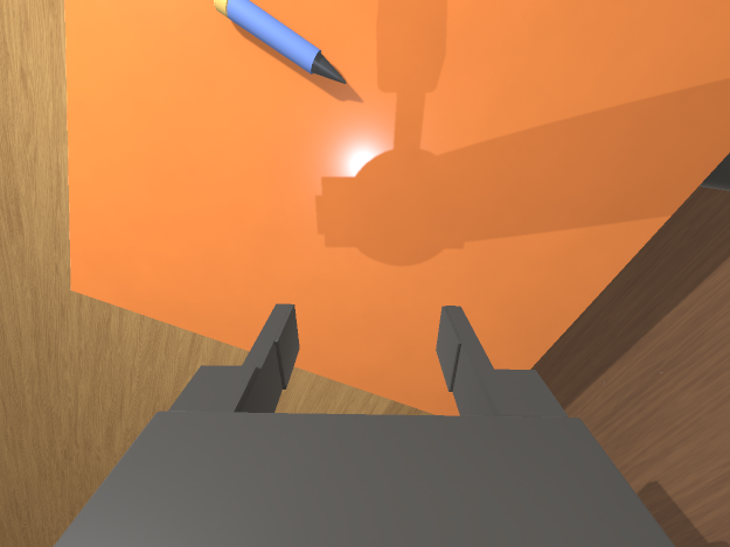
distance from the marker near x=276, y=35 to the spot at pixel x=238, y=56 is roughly 1.5 inches
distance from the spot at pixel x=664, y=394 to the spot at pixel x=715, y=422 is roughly 1.9 inches
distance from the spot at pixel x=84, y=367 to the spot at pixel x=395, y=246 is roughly 70.8 inches
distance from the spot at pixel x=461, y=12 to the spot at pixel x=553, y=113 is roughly 4.0 inches
